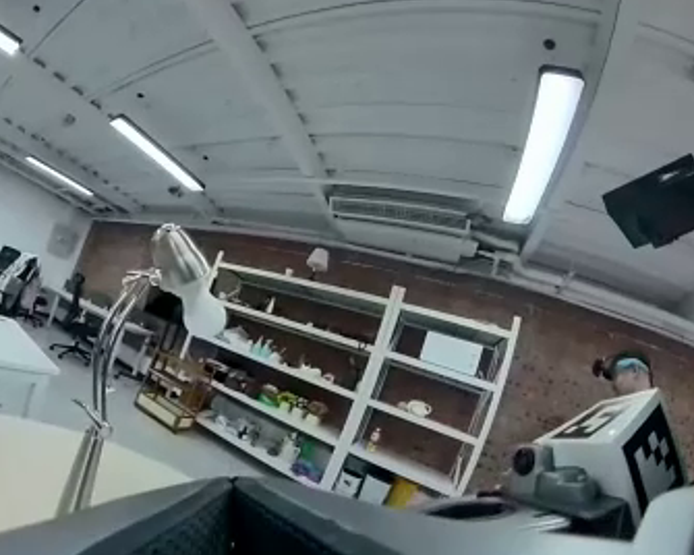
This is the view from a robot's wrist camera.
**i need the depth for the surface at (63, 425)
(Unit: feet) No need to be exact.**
5

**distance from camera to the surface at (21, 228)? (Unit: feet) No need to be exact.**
11

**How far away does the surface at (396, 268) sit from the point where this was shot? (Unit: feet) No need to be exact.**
12

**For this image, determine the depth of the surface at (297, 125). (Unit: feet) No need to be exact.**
8

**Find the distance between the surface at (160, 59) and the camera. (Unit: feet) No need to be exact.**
6

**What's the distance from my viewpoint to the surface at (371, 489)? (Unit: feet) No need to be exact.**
8

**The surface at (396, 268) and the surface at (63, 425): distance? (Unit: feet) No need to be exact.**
12

